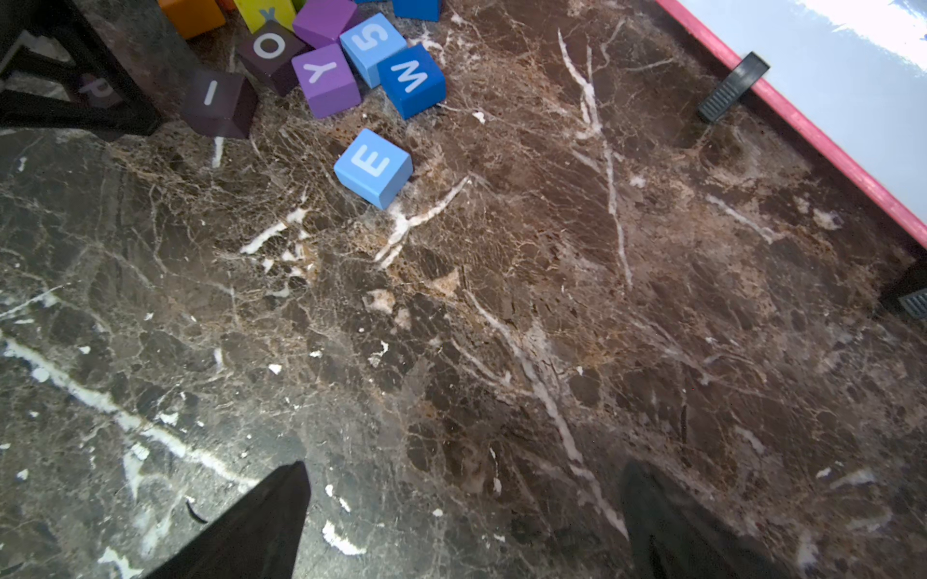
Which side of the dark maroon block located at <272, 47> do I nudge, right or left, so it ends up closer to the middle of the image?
left
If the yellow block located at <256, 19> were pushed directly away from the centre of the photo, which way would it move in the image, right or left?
left
